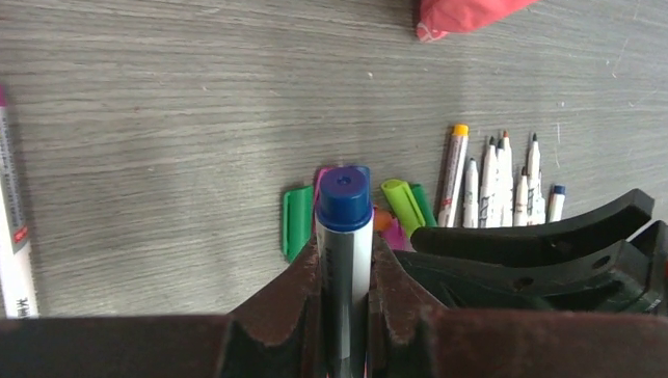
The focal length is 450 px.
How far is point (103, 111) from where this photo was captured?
18.2 cm

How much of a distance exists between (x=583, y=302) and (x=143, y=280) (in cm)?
17.8

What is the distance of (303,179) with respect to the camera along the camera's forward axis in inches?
9.27

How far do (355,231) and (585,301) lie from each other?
0.411 feet

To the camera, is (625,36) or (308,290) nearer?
(308,290)

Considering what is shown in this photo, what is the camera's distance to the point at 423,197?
273 mm

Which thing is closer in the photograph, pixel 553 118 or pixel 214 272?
pixel 214 272

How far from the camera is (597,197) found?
0.418 meters

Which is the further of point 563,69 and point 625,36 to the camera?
point 625,36

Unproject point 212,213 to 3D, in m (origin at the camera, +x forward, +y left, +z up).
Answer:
(0.210, 0.056, -0.011)

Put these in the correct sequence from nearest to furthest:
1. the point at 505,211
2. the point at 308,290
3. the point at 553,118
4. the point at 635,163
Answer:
the point at 308,290
the point at 505,211
the point at 553,118
the point at 635,163

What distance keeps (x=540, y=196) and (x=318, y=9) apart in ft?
0.763

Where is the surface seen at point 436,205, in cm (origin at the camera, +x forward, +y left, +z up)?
(29.4, -6.8, -1.1)

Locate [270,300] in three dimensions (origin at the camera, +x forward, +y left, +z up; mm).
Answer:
(88, 12, -22)

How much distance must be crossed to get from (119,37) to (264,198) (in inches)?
3.67

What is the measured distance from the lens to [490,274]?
0.640 feet

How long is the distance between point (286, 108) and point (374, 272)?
5.50 inches

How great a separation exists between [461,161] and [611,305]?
0.497ft

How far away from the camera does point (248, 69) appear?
0.702 feet

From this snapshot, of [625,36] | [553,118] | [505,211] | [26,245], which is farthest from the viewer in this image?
[625,36]

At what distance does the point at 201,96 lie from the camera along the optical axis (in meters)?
0.202

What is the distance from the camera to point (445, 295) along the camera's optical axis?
0.215 metres

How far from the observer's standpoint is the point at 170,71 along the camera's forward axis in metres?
0.194
